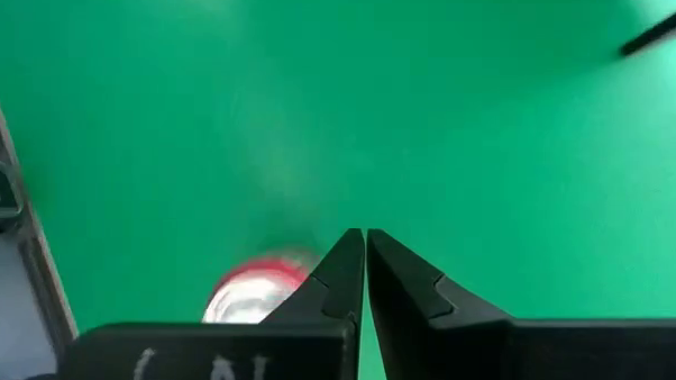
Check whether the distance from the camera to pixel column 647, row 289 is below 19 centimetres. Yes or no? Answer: no
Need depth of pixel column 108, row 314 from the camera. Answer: 30.0 centimetres
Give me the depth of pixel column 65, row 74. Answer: 31.2 centimetres
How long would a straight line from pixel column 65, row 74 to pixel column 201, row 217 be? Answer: 17.5 centimetres
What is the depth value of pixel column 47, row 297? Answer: 30.1 centimetres
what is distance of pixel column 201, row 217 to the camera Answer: 30.5 centimetres
